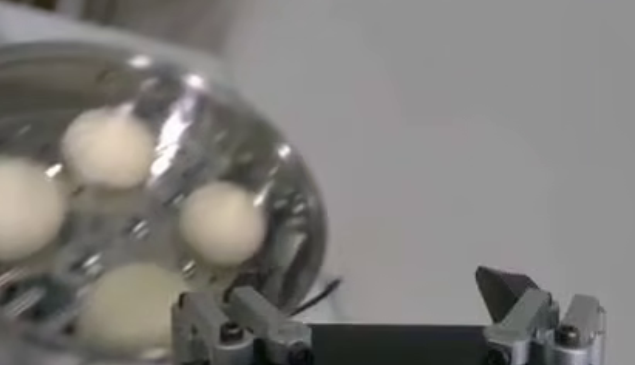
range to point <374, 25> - 0.66 meters
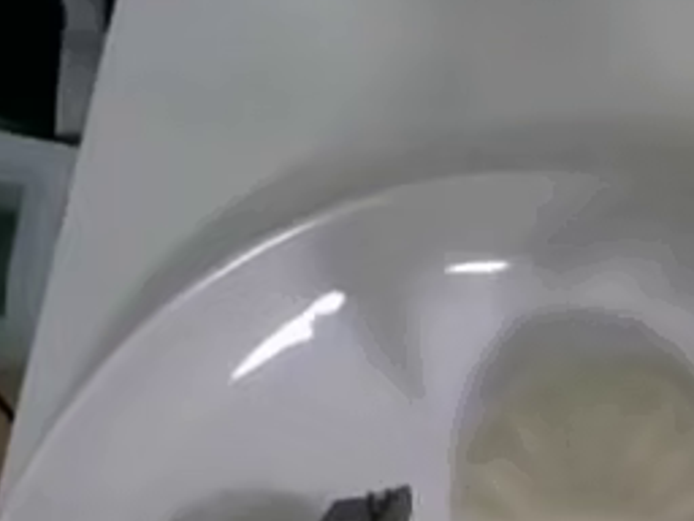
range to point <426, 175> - 0.28 meters
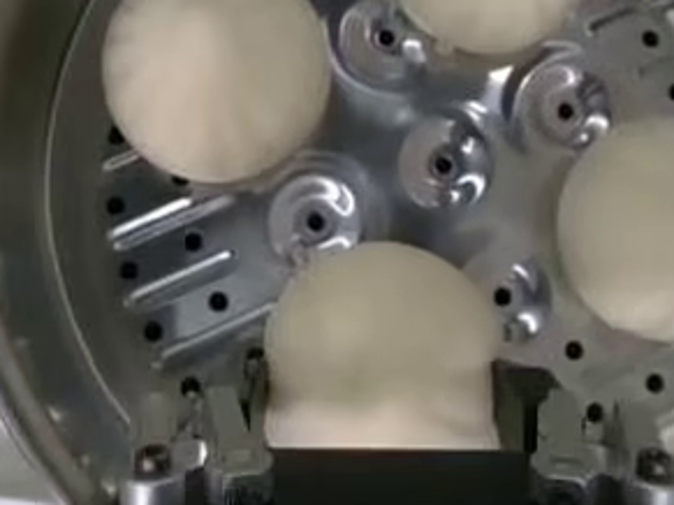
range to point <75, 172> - 0.27 meters
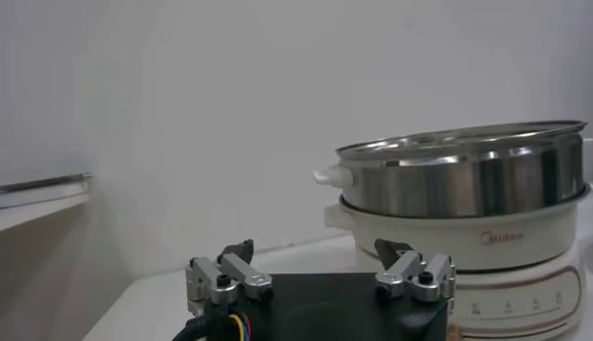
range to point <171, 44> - 0.62 meters
